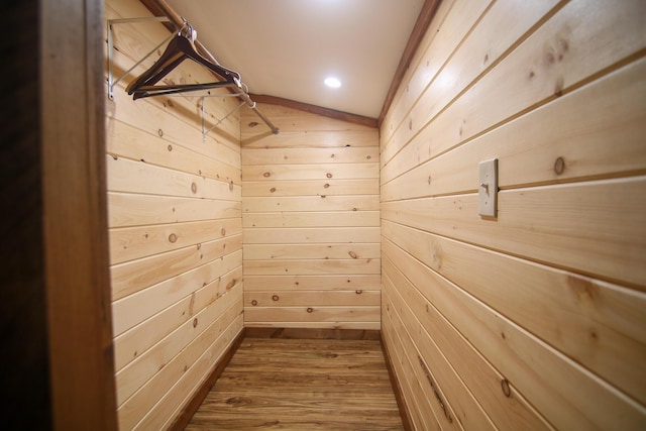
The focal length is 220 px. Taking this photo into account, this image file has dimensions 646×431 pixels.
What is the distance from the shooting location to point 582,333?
1.15 feet

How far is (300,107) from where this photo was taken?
220 centimetres

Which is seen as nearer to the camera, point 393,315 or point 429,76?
point 429,76

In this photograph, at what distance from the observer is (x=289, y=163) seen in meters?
2.24

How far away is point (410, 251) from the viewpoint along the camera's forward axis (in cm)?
125

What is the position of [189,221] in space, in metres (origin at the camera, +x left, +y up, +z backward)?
(0.85, -0.04, -1.41)

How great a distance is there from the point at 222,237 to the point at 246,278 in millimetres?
612

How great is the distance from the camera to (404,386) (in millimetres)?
1405

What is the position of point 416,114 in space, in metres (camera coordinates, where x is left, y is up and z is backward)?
(-0.47, 0.51, -1.12)

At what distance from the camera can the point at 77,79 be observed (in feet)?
0.93

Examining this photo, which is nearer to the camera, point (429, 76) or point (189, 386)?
point (429, 76)

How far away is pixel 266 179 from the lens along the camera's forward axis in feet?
7.39

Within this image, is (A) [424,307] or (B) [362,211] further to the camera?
(B) [362,211]

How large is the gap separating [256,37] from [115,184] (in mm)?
1106

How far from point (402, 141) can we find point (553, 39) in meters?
1.00

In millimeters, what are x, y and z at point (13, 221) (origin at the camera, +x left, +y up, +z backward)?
(327, -6, -233)

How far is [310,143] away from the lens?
7.30 ft

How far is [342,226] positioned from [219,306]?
1305 millimetres

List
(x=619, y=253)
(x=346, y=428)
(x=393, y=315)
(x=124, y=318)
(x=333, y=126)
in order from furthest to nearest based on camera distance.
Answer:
(x=333, y=126)
(x=393, y=315)
(x=346, y=428)
(x=124, y=318)
(x=619, y=253)

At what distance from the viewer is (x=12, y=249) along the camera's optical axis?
23 centimetres

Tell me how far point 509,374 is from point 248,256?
6.99 ft

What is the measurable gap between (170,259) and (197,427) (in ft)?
3.59

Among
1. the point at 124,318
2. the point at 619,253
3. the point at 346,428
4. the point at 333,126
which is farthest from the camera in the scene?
the point at 333,126
